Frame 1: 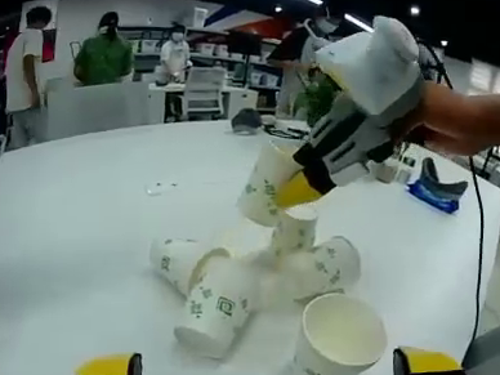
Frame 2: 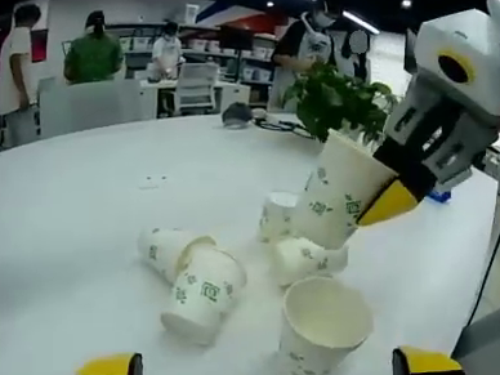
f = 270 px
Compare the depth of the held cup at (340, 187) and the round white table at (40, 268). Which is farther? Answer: the round white table
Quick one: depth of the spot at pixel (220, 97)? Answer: 312.8 cm
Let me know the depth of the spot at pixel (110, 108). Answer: 97.7 cm
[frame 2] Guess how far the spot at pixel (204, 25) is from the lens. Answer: 467.5 cm
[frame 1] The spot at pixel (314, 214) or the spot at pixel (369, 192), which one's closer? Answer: the spot at pixel (314, 214)
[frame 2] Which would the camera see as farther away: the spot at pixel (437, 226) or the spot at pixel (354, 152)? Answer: the spot at pixel (437, 226)
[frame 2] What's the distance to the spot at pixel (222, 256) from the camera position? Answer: 27.8 cm
